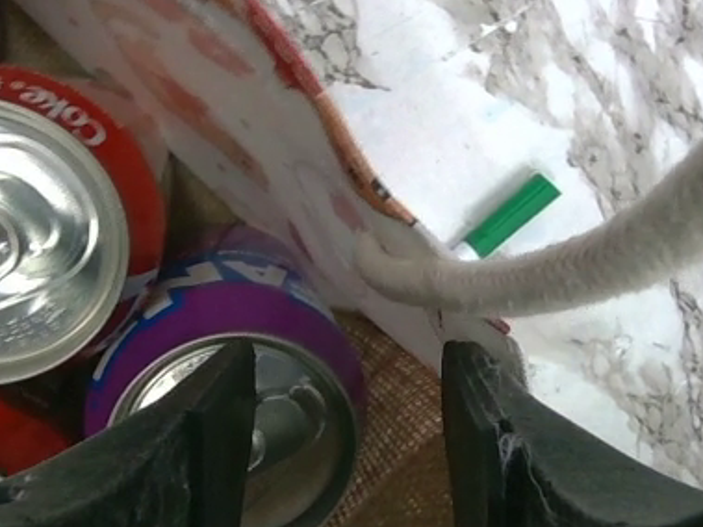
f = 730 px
[INFO] point (594, 166) distance from lens (cm): 28.8
[INFO] point (104, 201) depth (from camera) (cm): 14.0
[INFO] est. distance point (627, 351) to point (295, 347) (cm): 20.8
[INFO] point (676, 422) distance to camera (cm): 32.9
[INFO] point (490, 147) camera range (cm): 27.7
[INFO] camera range to point (290, 288) (cm): 16.9
[INFO] point (627, 351) depth (from camera) (cm): 31.3
[INFO] point (295, 347) depth (from camera) (cm): 15.4
